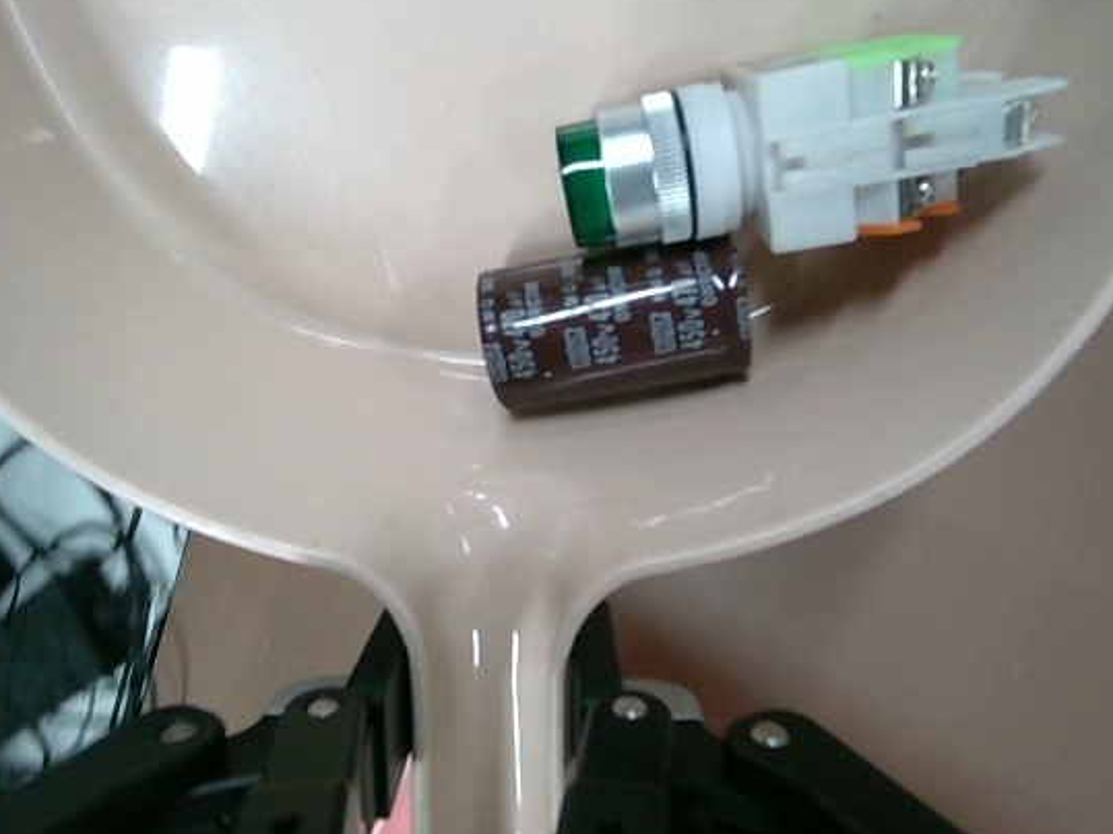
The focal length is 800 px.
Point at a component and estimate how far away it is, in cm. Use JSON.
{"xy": [808, 147], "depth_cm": 14.2}
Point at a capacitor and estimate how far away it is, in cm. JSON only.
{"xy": [616, 327], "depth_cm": 16.5}
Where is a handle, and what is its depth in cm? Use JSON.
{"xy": [490, 653], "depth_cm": 13.4}
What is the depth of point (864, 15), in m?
0.16
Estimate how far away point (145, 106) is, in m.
0.17
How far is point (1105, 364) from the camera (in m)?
0.35
